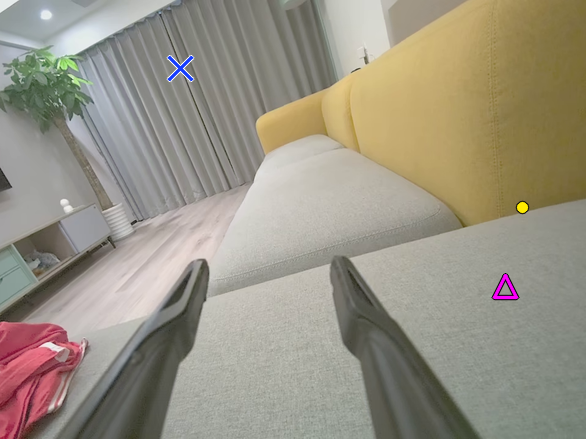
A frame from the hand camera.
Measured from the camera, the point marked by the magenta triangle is 0.30 metres away.
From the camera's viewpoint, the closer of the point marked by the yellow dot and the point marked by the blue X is the point marked by the yellow dot.
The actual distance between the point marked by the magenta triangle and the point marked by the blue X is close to 3.91 metres.
